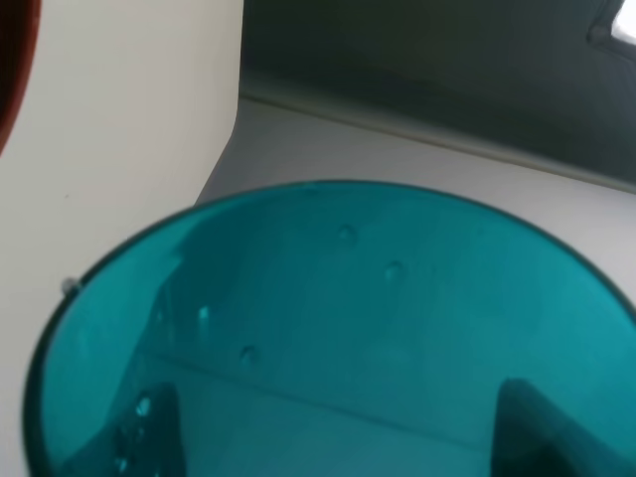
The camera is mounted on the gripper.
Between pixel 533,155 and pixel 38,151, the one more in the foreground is pixel 38,151.
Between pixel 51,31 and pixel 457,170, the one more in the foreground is pixel 51,31.
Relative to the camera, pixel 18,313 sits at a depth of 30.9 cm.
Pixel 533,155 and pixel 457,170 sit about 11.0 cm from each other.
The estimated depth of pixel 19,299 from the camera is 30.7 cm.
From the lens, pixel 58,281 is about 34.1 cm away.
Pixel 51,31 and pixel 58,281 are 13.7 cm apart.
